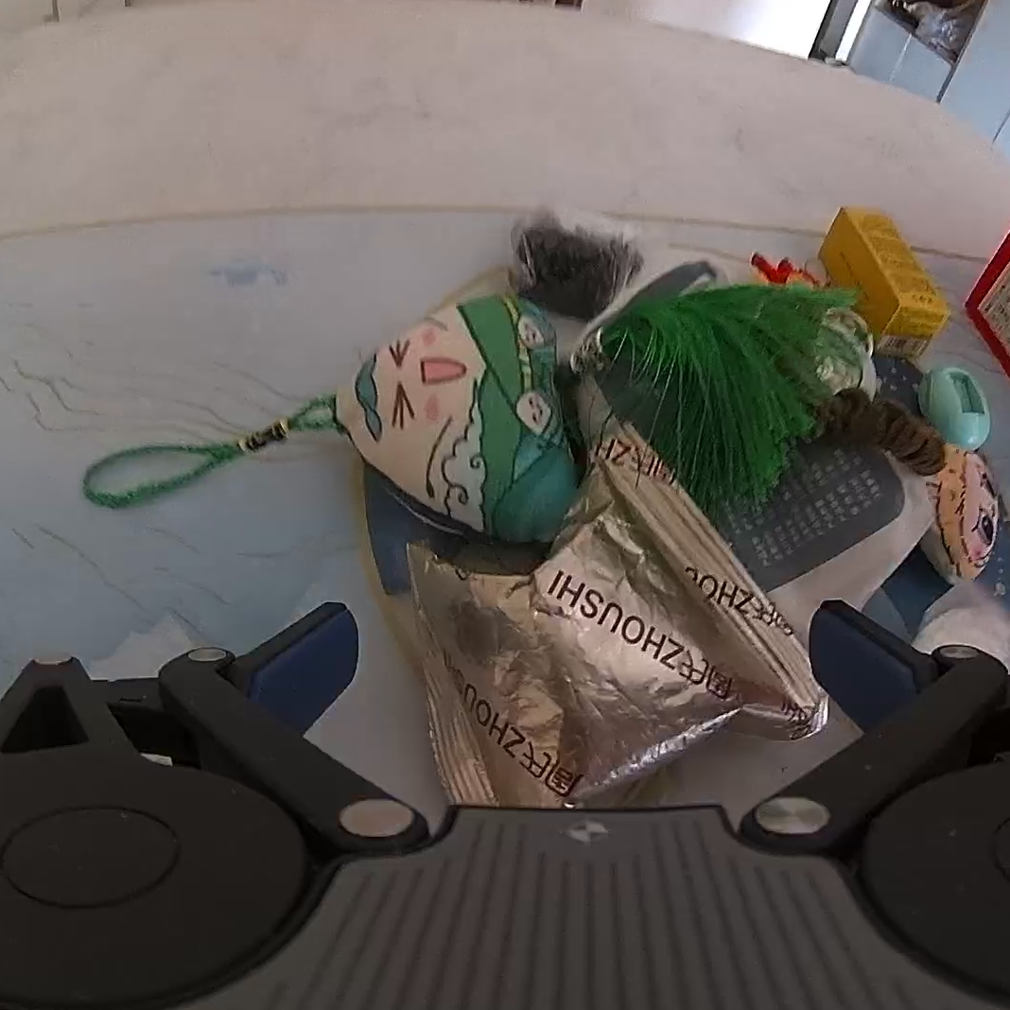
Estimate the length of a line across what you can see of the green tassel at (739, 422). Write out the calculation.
Actual size ≈ 5.7 cm
Edges: (714, 288), (754, 503)
Size in pixels = √((754 - 714)² + (503 - 288)²) = 219 px
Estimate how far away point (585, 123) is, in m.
0.363
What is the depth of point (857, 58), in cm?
260.8
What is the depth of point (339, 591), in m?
0.178
